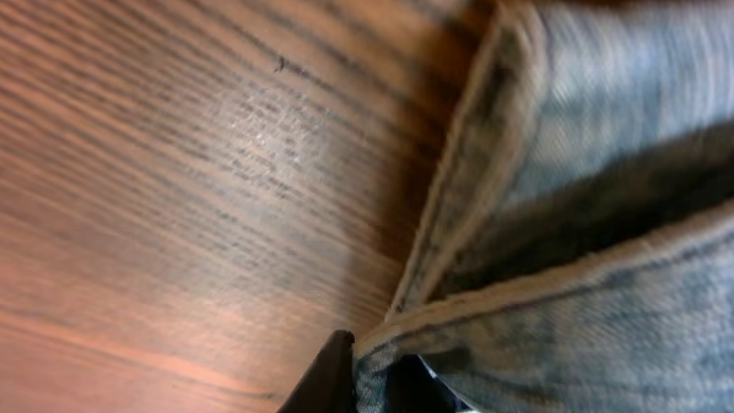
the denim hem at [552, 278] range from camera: 9 cm
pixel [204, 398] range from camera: 17 cm
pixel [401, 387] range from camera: 7 cm
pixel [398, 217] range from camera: 10 cm
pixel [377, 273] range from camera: 11 cm
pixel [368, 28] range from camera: 7 cm
